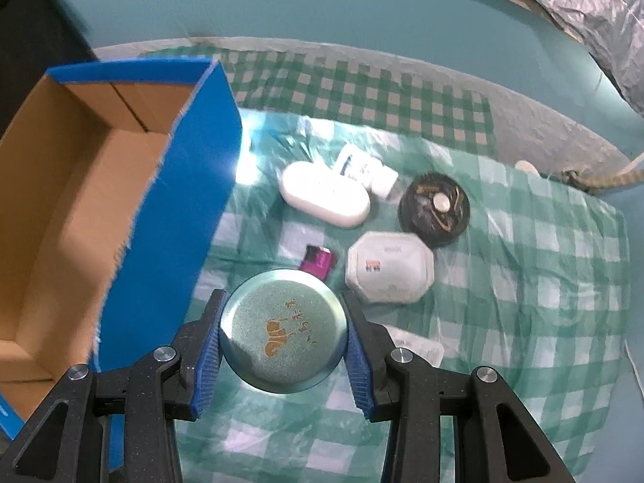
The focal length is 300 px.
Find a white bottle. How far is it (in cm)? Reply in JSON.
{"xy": [355, 163], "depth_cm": 23.0}
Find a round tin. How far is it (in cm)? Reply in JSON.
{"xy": [282, 324], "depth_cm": 9.2}
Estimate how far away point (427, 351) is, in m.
0.157
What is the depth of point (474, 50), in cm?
53.9
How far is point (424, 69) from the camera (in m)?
0.663
